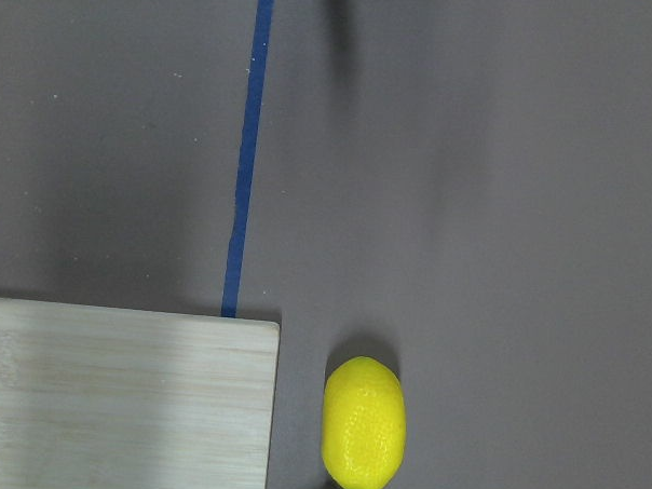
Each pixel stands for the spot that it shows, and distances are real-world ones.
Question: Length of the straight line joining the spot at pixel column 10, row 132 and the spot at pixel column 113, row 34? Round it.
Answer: About 9 centimetres, straight-line.

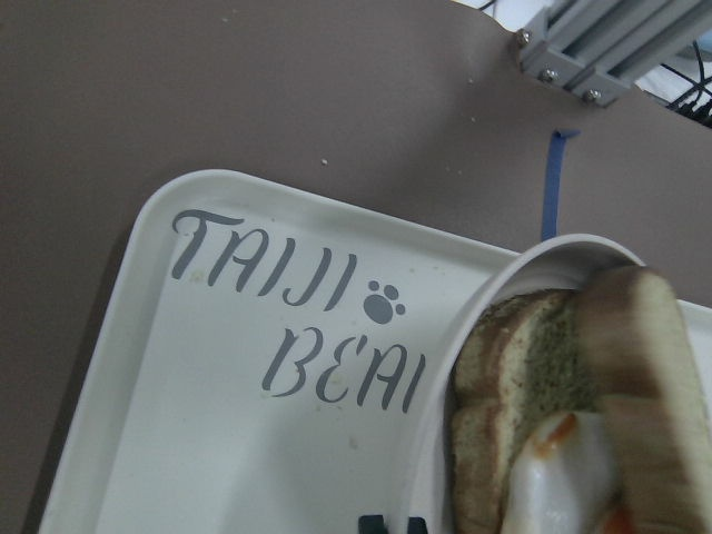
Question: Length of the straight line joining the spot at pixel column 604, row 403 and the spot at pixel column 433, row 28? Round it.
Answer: About 22 centimetres, straight-line.

